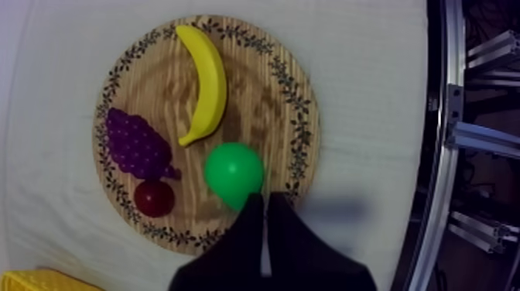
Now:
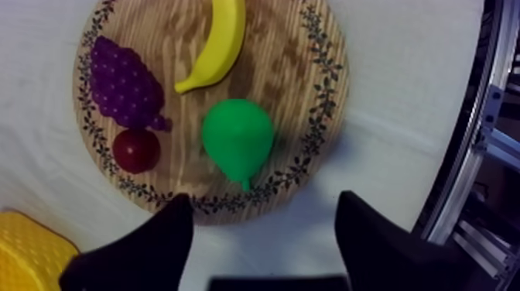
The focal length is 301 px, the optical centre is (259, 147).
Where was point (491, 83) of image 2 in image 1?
[449, 82]
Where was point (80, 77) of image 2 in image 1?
[99, 144]
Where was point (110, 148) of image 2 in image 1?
[131, 200]
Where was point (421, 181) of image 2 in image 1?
[402, 184]
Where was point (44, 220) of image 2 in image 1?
[78, 274]
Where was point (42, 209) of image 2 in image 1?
[75, 263]
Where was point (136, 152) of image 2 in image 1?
[154, 199]
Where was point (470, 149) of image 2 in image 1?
[443, 146]
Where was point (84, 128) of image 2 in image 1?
[107, 186]
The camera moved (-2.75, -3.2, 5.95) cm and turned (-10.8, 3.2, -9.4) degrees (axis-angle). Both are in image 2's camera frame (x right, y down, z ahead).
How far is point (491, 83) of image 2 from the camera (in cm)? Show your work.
In image 1: (449, 82)
Lens distortion: too large to triangulate
Estimated depth ≈ 28.4 cm
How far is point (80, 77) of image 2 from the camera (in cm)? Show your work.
In image 1: (99, 144)
Lens distortion: too large to triangulate
Estimated depth ≈ 32.1 cm
